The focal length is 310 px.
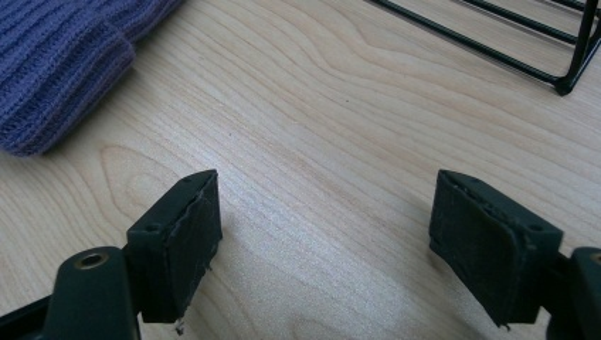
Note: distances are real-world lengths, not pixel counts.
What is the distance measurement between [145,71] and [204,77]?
29 mm

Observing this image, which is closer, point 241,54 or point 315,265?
point 315,265

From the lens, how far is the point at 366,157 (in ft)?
0.39

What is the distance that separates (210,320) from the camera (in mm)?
92

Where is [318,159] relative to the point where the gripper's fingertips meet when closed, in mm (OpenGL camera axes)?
(-2, 11, -7)

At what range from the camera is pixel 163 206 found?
0.07 meters

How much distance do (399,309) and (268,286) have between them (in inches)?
1.59

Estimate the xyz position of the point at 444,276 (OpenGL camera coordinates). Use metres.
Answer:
(0.046, -0.034, -0.098)

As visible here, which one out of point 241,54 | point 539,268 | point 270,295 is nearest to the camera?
point 539,268

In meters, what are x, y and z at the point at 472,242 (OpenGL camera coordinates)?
(0.041, -0.018, -0.073)

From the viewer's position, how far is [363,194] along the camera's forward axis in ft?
0.37

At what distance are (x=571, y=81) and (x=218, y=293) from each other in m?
0.17

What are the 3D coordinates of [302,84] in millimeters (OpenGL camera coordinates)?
(1, 39, -139)

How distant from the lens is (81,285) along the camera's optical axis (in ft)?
0.18

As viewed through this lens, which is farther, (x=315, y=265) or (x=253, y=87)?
(x=253, y=87)

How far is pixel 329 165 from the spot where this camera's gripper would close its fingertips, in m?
0.01

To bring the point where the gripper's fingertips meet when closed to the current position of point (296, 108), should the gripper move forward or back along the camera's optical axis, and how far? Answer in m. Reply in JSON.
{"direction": "forward", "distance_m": 0.020}

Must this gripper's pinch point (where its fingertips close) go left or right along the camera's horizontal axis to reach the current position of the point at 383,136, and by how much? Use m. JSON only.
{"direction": "right", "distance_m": 0.025}

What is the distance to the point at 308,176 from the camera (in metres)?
0.12

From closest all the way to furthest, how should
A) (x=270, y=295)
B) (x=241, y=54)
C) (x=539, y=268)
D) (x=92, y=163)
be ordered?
(x=539, y=268)
(x=270, y=295)
(x=92, y=163)
(x=241, y=54)

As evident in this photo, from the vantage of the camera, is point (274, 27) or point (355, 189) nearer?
point (355, 189)

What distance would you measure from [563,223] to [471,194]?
0.06 meters

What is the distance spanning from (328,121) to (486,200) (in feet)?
0.23

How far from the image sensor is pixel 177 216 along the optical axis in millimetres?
67

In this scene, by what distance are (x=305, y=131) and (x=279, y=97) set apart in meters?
0.02

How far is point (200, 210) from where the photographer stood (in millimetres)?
76

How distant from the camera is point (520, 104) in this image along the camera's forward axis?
132mm
